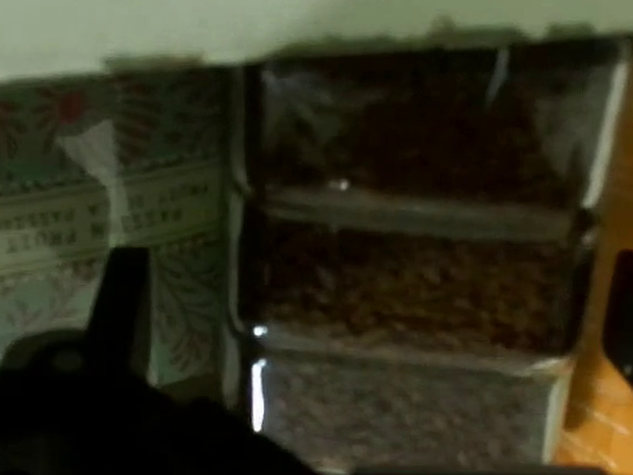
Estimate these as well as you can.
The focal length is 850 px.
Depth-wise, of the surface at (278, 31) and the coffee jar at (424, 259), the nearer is the surface at (278, 31).
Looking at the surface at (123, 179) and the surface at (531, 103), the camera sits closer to the surface at (531, 103).
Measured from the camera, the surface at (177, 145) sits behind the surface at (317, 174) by 2.8cm.
